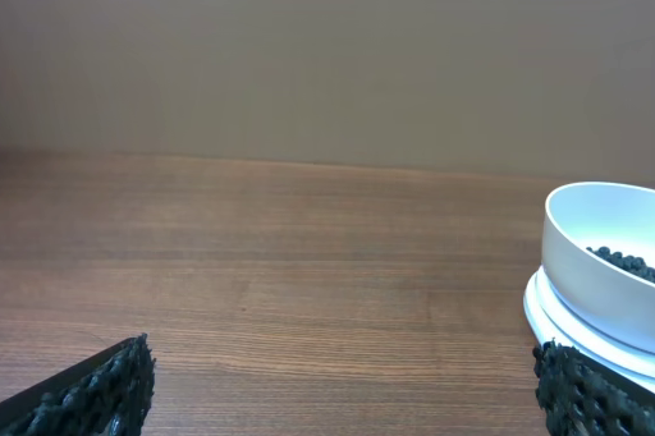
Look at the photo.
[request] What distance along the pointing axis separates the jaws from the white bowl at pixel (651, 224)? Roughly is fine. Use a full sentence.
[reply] Counting only the direction the gripper points, the white bowl at pixel (651, 224) is ahead of the jaw tips by 253 millimeters.
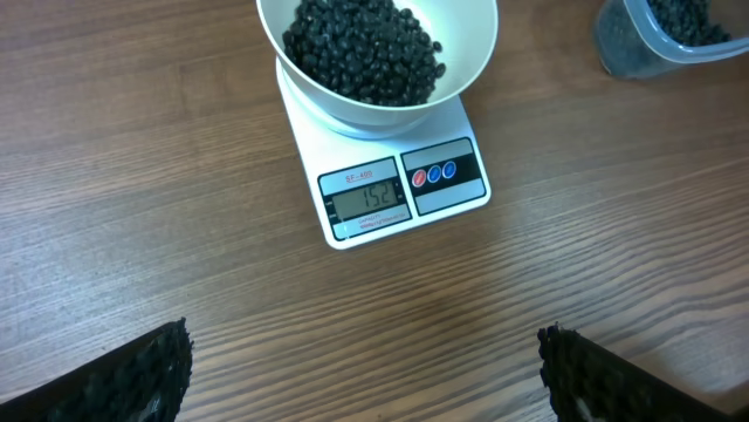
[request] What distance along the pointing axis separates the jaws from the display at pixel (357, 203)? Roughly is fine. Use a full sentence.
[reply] Counting only the direction the gripper points, the display at pixel (357, 203) is ahead of the jaw tips by 211 millimeters.
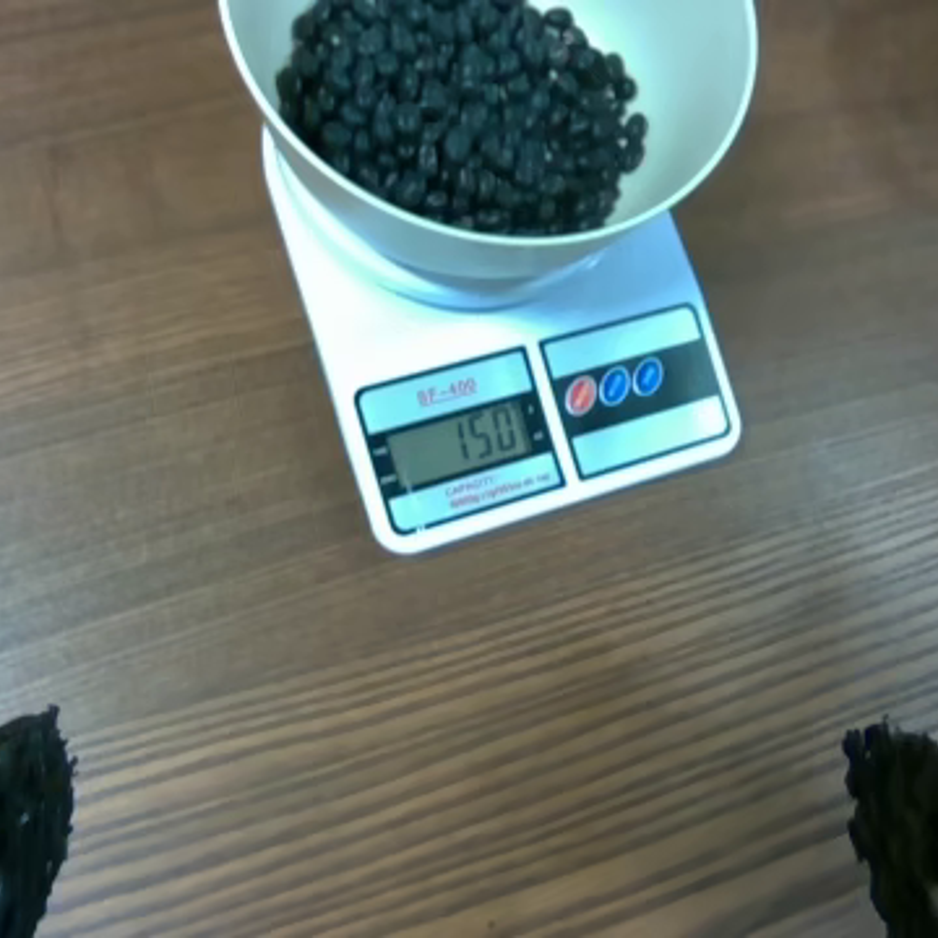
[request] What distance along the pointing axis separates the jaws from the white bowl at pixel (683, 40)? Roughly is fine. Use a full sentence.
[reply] Counting only the direction the gripper points, the white bowl at pixel (683, 40) is ahead of the jaw tips by 266 millimeters.
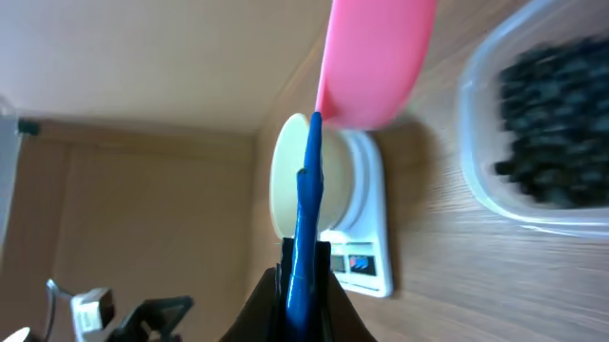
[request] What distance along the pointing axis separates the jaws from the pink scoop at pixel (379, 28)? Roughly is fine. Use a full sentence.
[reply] Counting only the direction the gripper points, the pink scoop at pixel (379, 28) is ahead of the jaw tips by 51 millimeters.
